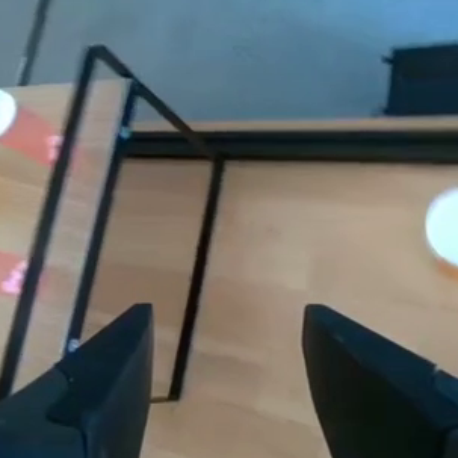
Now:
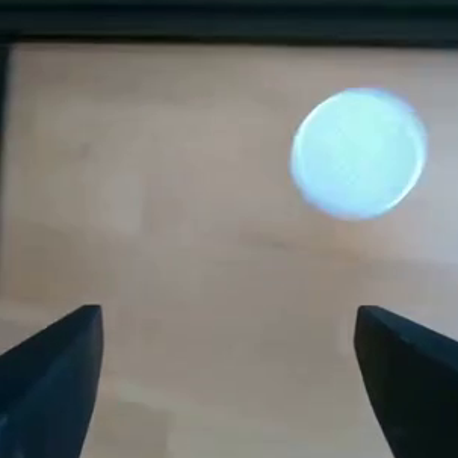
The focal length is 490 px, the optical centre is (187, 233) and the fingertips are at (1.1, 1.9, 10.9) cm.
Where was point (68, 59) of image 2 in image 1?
[264, 172]
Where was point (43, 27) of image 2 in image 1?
[253, 152]
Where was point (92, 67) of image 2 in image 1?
[281, 177]
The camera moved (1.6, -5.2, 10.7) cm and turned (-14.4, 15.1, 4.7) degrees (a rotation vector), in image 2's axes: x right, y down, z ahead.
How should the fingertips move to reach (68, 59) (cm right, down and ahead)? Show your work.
In image 1: (264, 172)
Lens distortion: small
Corrected for the turn = (264, 172) rotated by (14.4, -15.1, -4.7) degrees = (123, 39)
Shift in x = 123 - 68 = 55 px
Pixels from centre = 123 - 187 = -64 px
Depth = (focal length * move right - pixels from centre * move ahead) / shift = (490 * 1.6 - (-64) * 10.7) / 55 = (784 - (-684.8)) / 55 = 1468.8 / 55 = 26.7 cm
Right of the camera = (x - centre x) * depth / focal length = (68 - 187) * 26.7 / 490 = -6.5 cm
Down from the camera = (y - centre y) * depth / focal length = (59 - 233) * 26.7 / 490 = -9.5 cm
From the fingertips = (right, down, depth) - fingertips = (-6.5, -9.5, 26.7) - (1.1, 1.9, 10.9) = (-7.6, -11.4, 15.8) cm
Between the fingers? no
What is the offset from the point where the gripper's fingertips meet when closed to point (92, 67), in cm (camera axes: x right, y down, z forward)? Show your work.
In image 1: (281, 177)
Lens distortion: small
Corrected for the turn = (281, 177) rotated by (14.4, -15.1, -4.7) degrees = (141, 44)
Shift in x = 141 - 92 = 49 px
Pixels from centre = 141 - 187 = -46 px
Depth = (focal length * move right - pixels from centre * move ahead) / shift = (490 * 1.6 - (-46) * 10.7) / 49 = (784 - (-492.2)) / 49 = 1276.2 / 49 = 26.0 cm
Right of the camera = (x - centre x) * depth / focal length = (92 - 187) * 26.0 / 490 = -5.0 cm
Down from the camera = (y - centre y) * depth / focal length = (67 - 233) * 26.0 / 490 = -8.8 cm
From the fingertips = (right, down, depth) - fingertips = (-5.0, -8.8, 26.0) - (1.1, 1.9, 10.9) = (-6.1, -10.7, 15.1) cm
Between the fingers? no
